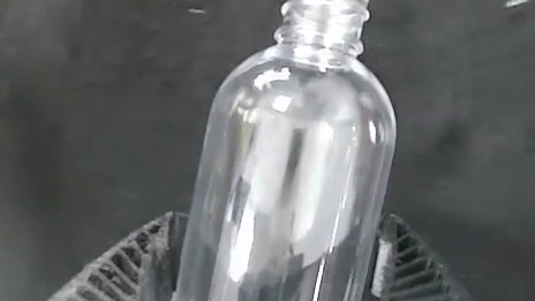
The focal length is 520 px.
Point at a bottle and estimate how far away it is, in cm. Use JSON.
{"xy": [295, 162], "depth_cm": 10.6}
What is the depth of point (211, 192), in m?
0.111
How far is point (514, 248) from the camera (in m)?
0.121
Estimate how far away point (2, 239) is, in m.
0.158
